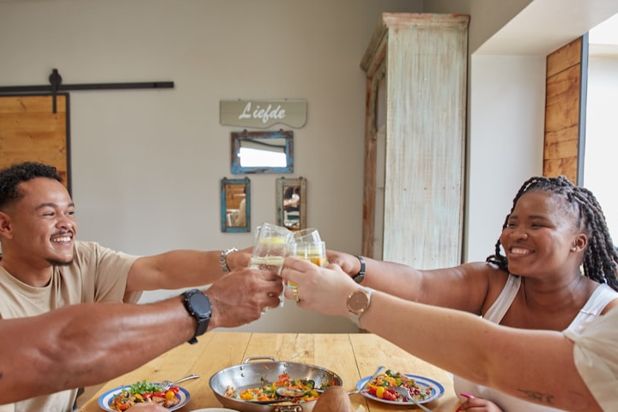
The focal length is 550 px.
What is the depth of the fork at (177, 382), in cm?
175.0
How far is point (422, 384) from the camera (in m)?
1.766
